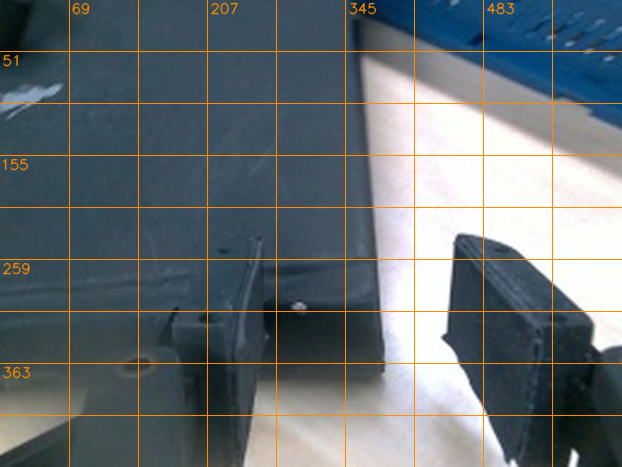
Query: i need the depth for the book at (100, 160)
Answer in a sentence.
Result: I'd estimate 5.2 in.
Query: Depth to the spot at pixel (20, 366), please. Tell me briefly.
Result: 4.3 in, roughly.
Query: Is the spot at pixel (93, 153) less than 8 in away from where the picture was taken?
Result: yes
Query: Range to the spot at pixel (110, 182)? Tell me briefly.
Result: Approximately 5.0 in.
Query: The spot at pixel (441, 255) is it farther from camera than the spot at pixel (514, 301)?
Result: yes
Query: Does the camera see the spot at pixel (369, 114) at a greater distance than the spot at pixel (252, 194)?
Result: yes
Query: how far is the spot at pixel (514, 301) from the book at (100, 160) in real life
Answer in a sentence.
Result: That's roughly 4.1 in.
